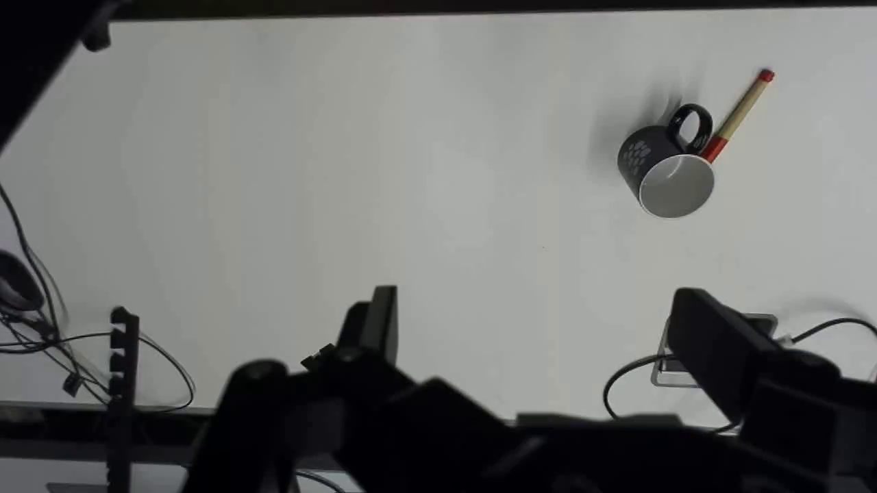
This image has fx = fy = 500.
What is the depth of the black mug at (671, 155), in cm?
61.8
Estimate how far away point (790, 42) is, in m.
0.58
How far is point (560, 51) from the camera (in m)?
0.61
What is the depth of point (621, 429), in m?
0.10
